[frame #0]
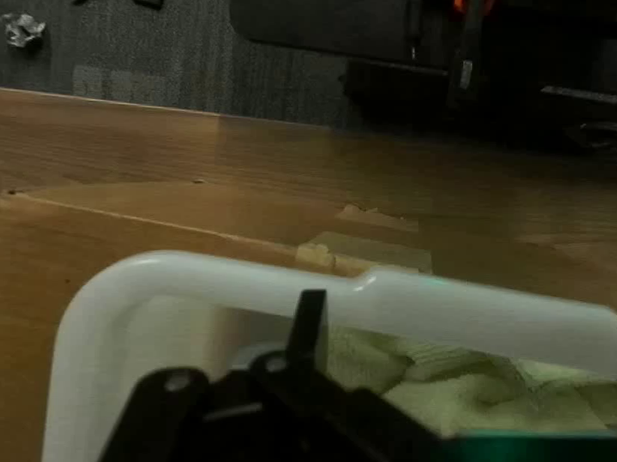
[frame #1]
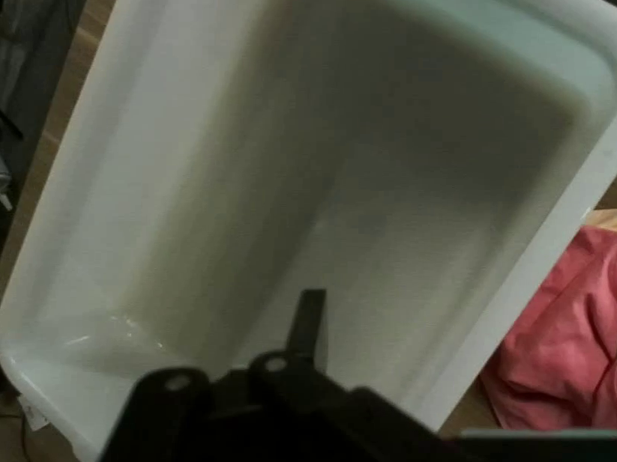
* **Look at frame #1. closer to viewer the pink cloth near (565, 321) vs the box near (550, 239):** The box
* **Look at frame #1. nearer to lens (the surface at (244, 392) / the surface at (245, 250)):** The surface at (244, 392)
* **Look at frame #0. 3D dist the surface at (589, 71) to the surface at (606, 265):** 0.200 metres
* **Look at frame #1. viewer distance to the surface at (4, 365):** 0.395 metres
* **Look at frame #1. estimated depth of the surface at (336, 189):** 0.375 metres
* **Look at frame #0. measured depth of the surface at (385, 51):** 0.410 metres
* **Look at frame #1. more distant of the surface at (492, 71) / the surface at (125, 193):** The surface at (125, 193)
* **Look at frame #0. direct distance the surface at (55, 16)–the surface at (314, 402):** 1.463 metres
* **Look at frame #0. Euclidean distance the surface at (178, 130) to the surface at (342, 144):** 0.162 metres
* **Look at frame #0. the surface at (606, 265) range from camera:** 0.497 metres
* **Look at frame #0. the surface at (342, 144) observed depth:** 0.530 metres
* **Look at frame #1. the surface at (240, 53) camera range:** 0.387 metres
